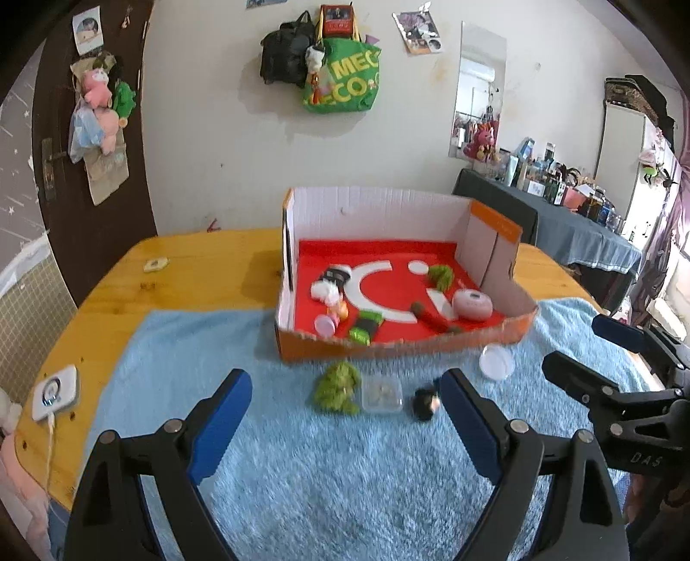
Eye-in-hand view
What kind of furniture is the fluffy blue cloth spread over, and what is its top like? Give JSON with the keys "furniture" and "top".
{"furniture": "table", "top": "yellowish wood"}
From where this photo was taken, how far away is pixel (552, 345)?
around 26.1 cm
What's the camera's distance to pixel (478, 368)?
around 24.4 cm
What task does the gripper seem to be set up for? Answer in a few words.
Sorting small objects
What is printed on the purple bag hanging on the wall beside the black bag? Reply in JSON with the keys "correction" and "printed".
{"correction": "The bag is green, not purple", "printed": "large yellow letters"}
